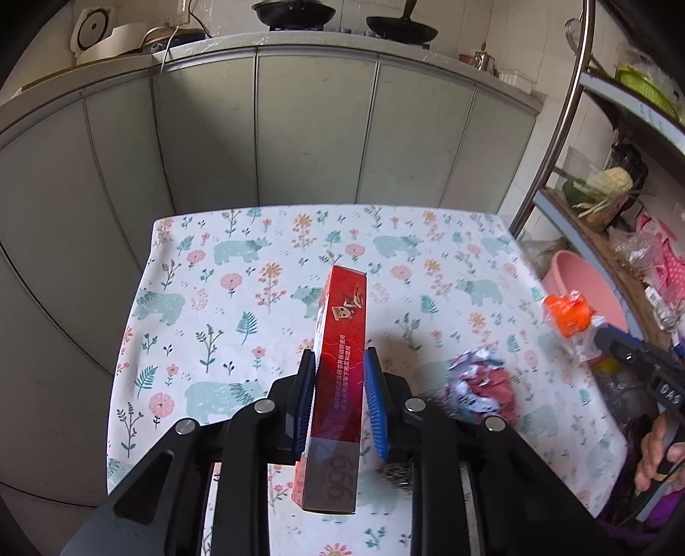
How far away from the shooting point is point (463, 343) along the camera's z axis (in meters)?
0.23

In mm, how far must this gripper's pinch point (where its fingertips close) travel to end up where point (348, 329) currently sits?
17

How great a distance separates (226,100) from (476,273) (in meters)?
0.88

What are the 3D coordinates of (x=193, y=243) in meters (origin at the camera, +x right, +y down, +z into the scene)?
(-0.173, -0.056, 0.271)

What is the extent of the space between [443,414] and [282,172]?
0.99 meters

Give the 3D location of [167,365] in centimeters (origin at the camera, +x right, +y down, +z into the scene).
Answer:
(-14.5, 6.2, 17.9)

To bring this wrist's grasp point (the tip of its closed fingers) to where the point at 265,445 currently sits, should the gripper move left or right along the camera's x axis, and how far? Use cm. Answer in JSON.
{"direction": "left", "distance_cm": 2.2}

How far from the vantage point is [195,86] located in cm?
56.5

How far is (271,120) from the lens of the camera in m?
0.73

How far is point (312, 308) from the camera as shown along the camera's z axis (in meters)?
0.24

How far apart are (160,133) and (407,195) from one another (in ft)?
3.37

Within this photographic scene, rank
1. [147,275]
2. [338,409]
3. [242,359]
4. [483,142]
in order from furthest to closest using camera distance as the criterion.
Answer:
[483,142] → [147,275] → [242,359] → [338,409]

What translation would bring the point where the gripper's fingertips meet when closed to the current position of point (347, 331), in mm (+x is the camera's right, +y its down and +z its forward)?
(4, -14, 6)

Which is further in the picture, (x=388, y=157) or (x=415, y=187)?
(x=415, y=187)

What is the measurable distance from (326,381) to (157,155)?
3.400 ft

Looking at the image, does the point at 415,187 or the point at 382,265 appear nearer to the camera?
the point at 382,265

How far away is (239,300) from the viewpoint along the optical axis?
0.23 m

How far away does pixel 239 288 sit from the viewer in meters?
0.24

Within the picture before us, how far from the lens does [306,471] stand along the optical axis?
0.289 feet

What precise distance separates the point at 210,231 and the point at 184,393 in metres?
0.19

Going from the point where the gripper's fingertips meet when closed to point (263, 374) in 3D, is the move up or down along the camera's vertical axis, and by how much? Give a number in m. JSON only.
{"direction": "down", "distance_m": 0.030}

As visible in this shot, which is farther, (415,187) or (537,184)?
(415,187)

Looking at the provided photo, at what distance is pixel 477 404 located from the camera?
0.497 feet

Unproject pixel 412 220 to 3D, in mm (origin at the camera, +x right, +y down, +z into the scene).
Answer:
(96, -95, 337)

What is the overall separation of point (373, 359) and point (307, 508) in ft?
0.23

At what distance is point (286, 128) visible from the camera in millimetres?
765

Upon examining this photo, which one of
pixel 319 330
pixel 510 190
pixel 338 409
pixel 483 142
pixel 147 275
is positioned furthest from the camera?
pixel 510 190
